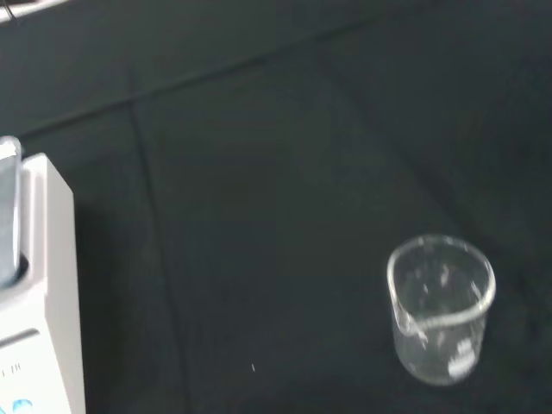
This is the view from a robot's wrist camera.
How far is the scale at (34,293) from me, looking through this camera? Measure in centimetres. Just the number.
34.4
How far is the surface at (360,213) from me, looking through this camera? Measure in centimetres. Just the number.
42.0
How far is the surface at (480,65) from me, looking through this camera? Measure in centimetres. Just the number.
52.7
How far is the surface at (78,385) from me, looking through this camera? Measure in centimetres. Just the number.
34.8
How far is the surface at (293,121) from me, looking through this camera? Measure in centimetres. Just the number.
51.3
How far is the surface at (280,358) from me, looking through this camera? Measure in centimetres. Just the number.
34.6
